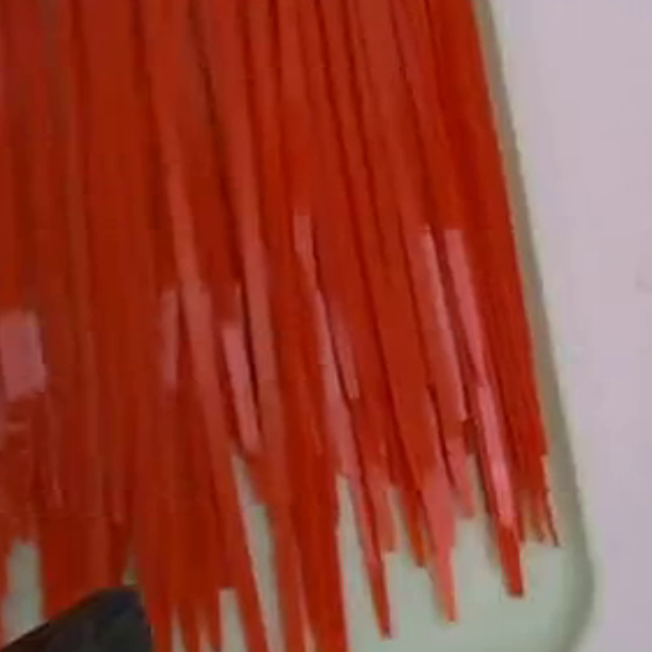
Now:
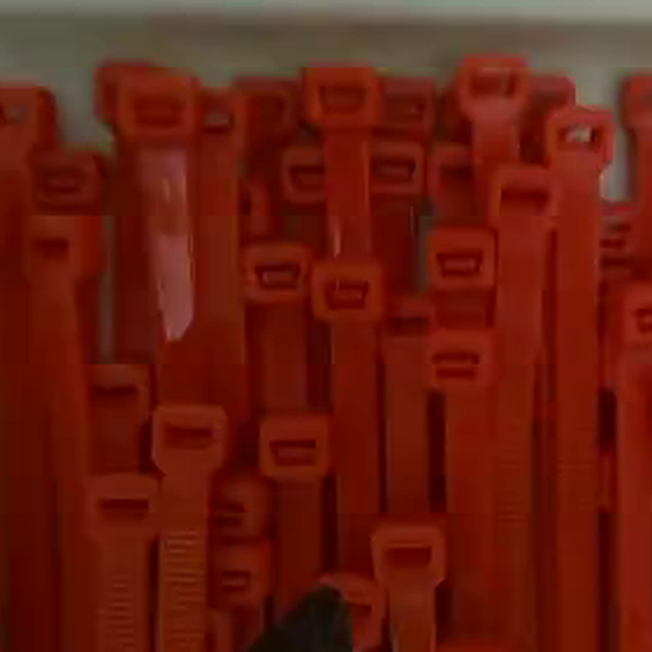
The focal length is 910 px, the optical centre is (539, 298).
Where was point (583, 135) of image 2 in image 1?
out of view
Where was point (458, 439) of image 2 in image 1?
out of view
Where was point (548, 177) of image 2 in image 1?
out of view
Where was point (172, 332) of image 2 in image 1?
out of view
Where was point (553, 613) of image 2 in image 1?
out of view
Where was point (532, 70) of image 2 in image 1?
out of view
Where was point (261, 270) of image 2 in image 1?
out of view
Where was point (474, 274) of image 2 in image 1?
out of view
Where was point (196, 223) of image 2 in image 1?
out of view
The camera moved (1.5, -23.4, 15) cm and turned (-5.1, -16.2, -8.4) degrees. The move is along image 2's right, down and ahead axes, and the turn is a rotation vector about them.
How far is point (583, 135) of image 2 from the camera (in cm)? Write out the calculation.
In image 1: out of view, so can't triangulate
Estimated depth ≈ 12.9 cm
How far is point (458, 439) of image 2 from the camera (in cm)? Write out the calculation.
In image 1: out of view, so can't triangulate
Estimated depth ≈ 12.6 cm
